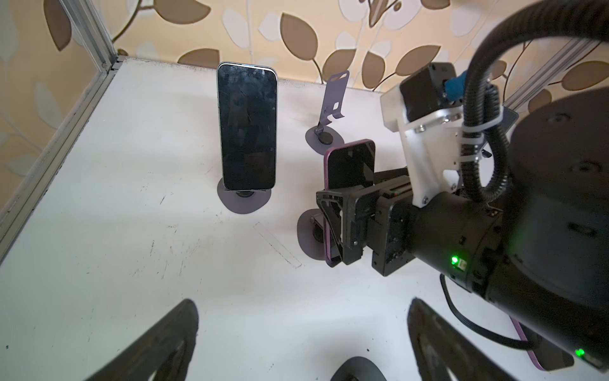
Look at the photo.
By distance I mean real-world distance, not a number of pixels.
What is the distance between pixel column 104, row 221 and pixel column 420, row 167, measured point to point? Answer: About 385 millimeters apart.
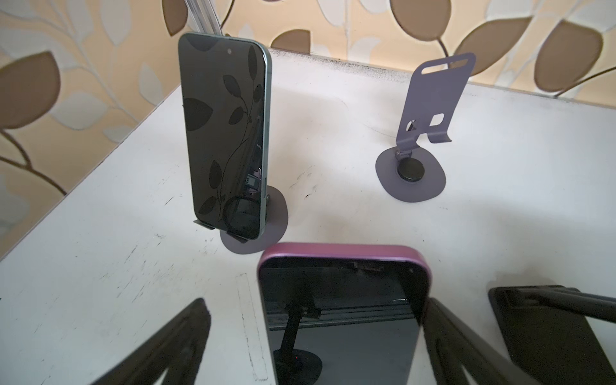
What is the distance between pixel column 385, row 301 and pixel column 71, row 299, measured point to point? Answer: About 331 millimeters apart.
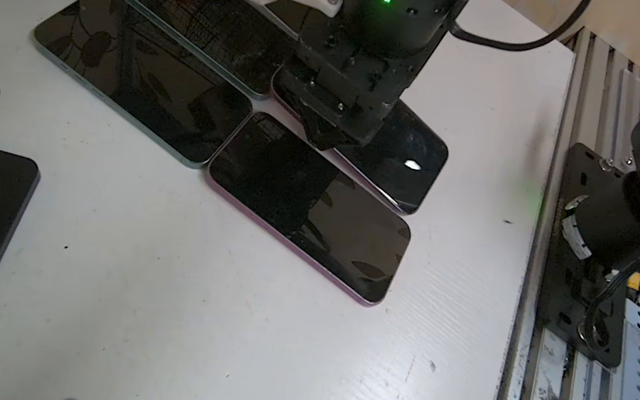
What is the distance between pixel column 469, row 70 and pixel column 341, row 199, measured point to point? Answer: About 225 millimeters apart.
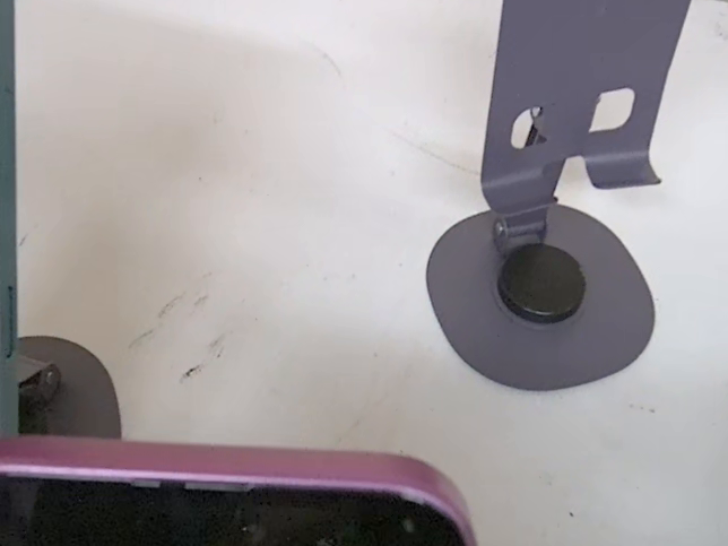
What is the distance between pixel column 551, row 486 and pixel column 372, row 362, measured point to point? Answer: About 75 millimeters apart.
